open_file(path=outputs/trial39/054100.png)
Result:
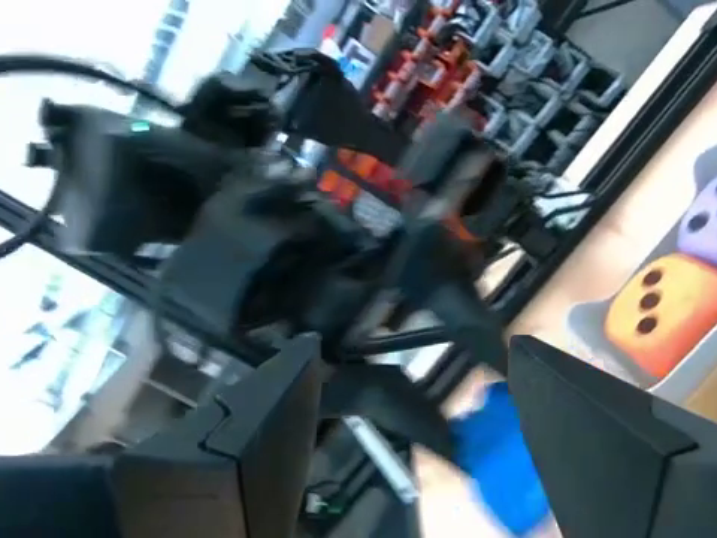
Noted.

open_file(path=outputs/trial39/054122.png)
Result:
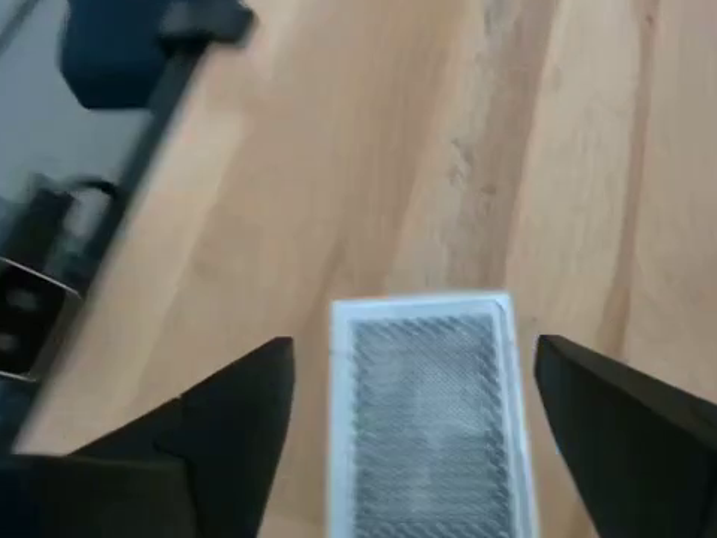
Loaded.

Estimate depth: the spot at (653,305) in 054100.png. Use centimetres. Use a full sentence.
The estimated depth of the spot at (653,305) in 054100.png from the camera is 35.1 cm.
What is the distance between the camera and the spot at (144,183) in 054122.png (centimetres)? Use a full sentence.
The estimated depth of the spot at (144,183) in 054122.png from the camera is 25.0 cm.
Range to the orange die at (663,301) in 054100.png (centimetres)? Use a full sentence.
Seen from the camera, the orange die at (663,301) in 054100.png lies at a depth of 33.2 cm.
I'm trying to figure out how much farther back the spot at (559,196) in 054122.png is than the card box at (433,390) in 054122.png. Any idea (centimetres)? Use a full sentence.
The offset in depth of the spot at (559,196) in 054122.png relative to the card box at (433,390) in 054122.png is 3.7 cm.
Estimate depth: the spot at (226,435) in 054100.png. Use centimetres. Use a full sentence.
By my estimate, the spot at (226,435) in 054100.png is 6.2 cm from the camera.
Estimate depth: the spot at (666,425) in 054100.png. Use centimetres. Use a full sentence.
The depth at the spot at (666,425) in 054100.png is 6.3 cm.
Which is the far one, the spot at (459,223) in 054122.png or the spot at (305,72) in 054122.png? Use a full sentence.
As for the spot at (459,223) in 054122.png and the spot at (305,72) in 054122.png, the farther away is the spot at (305,72) in 054122.png.
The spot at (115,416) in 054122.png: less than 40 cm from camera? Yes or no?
yes
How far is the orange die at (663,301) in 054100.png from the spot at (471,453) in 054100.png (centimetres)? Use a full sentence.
The 3D distance between the orange die at (663,301) in 054100.png and the spot at (471,453) in 054100.png comes to 23.0 cm.
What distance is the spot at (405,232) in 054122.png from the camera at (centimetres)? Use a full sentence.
From where the picture was taken, the spot at (405,232) in 054122.png is about 21.0 cm away.
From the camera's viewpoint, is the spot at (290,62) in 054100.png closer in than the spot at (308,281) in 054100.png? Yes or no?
no
